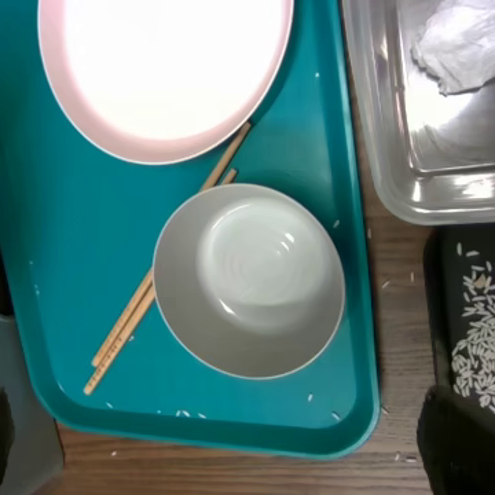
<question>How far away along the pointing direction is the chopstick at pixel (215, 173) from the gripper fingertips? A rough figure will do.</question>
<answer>~0.22 metres.</answer>
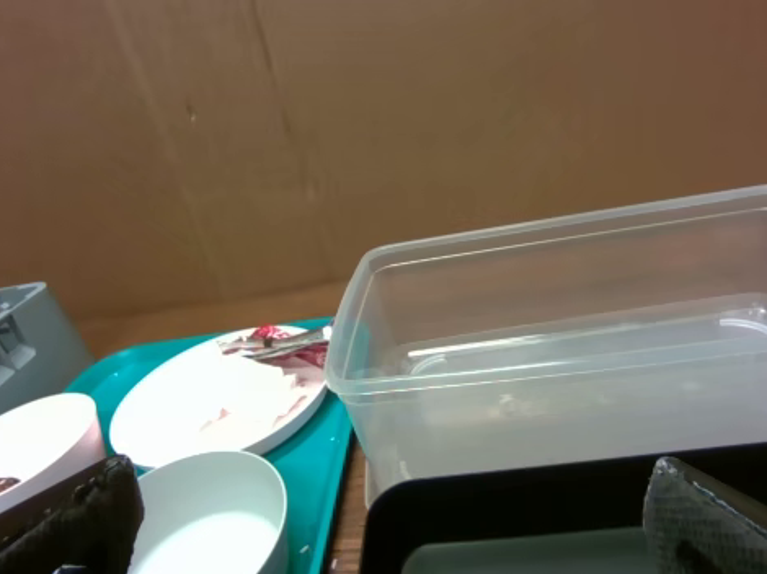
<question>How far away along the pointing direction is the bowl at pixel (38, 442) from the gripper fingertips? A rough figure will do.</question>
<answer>~0.26 metres.</answer>
